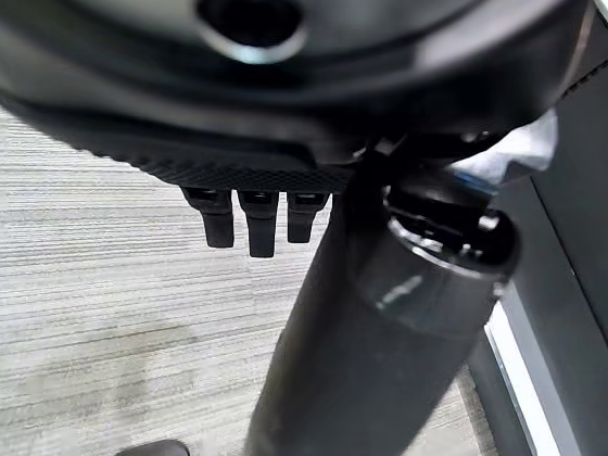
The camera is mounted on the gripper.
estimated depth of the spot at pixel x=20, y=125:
62.8 cm
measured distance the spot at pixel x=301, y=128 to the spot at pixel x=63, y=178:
70.8 cm
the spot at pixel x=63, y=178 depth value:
61.2 cm
